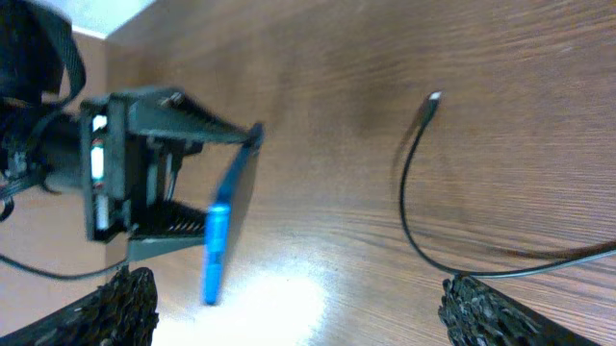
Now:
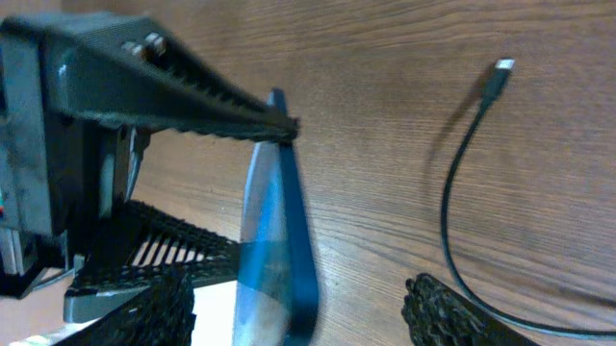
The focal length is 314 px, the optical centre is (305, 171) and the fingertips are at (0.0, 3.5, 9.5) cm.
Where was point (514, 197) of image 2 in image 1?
[451, 187]
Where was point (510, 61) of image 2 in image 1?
[438, 93]
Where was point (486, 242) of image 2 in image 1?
[437, 222]
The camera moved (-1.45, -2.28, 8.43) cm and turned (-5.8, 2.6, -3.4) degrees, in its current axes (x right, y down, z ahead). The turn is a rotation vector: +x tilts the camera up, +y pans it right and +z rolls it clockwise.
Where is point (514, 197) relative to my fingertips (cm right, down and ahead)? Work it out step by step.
Match in image 1: (451, 187)
Lens distortion: small
Corrected for the turn = (451, 187) rotated by (5.8, -2.6, 3.4) degrees = (434, 163)
Parallax in x = 434 − 514 = -80 px
Pixels from centre = 434 − 305 = 129 px
Depth = (focal length × move right − pixels from centre × move ahead) ÷ parallax = (314 × (-1.45) − 129 × 8.43) ÷ (-80) = (-455.3 − 1087.47) ÷ (-80) = -1542.77 ÷ (-80) = 19.3 cm
Right of the camera ≈ 13.1 cm
Down from the camera ≈ 1.6 cm
Offset = (right, down, depth) − fingertips = (13.1, 1.6, 19.3) − (0.0, 3.5, 9.5) = (13.1, -1.9, 9.8) cm
Would closing now pinch that exact spot? no
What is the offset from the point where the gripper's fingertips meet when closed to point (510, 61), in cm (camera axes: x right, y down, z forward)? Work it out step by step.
Match in image 1: (438, 93)
Lens distortion: small
Corrected for the turn = (438, 93) rotated by (5.8, -2.6, 3.4) degrees = (430, 68)
Parallax in x = 430 − 510 = -80 px
Pixels from centre = 430 − 305 = 125 px
Depth = (focal length × move right − pixels from centre × move ahead) ÷ parallax = (314 × (-1.45) − 125 × 8.43) ÷ (-80) = (-455.3 − 1053.75) ÷ (-80) = -1509.05 ÷ (-80) = 18.9 cm
Right of the camera ≈ 12.6 cm
Down from the camera ≈ -6.7 cm
Offset = (right, down, depth) − fingertips = (12.6, -6.7, 18.9) − (0.0, 3.5, 9.5) = (12.6, -10.2, 9.4) cm
Would closing now pinch that exact spot? no
